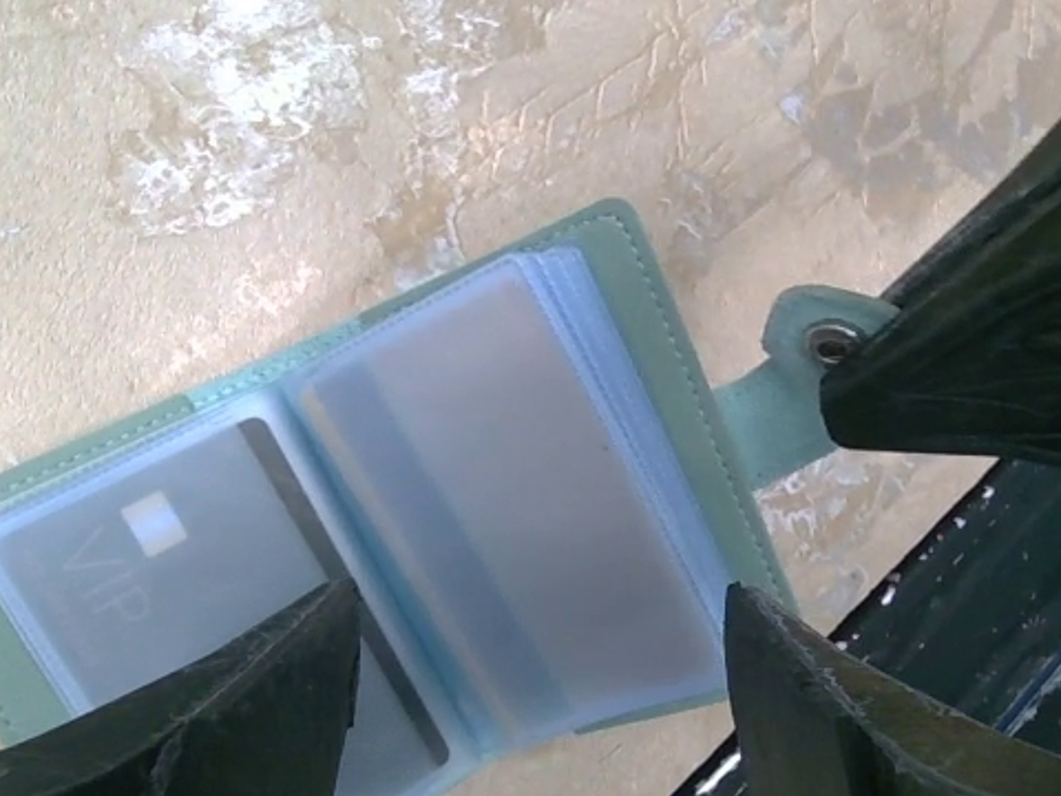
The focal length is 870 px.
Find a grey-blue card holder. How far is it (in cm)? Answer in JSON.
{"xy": [421, 525], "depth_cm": 16.6}
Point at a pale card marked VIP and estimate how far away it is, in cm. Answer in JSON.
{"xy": [133, 591], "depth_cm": 16.3}
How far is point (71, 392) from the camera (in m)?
0.17
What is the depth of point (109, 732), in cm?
8.4
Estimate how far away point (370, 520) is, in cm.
16.9
